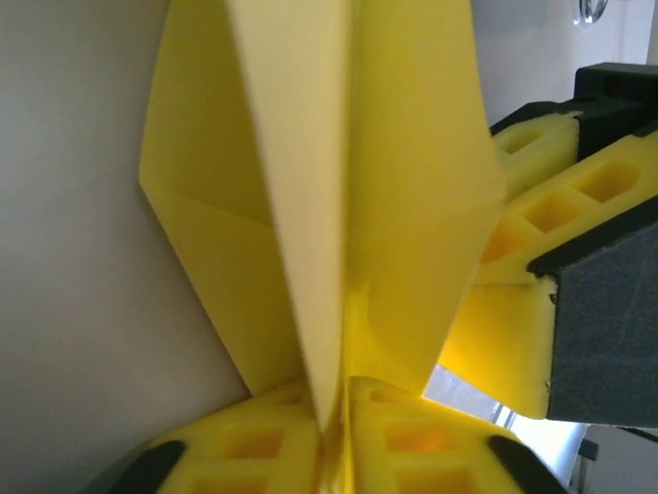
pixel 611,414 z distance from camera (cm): 8.0
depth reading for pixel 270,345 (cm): 7.7
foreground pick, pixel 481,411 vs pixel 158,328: pixel 158,328
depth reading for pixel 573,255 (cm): 6.7
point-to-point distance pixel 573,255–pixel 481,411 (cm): 17.1
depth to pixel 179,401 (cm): 7.2
